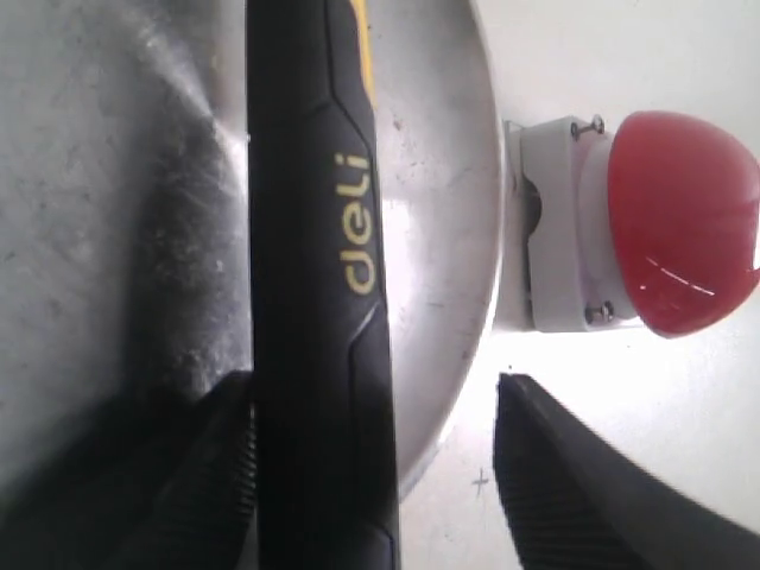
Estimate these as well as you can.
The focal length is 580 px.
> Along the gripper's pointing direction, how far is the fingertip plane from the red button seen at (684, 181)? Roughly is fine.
10 centimetres.
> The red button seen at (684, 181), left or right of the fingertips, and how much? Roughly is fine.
Right by 10 centimetres.
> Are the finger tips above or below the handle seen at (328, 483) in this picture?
Above.
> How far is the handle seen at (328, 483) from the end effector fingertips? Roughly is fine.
3 centimetres.
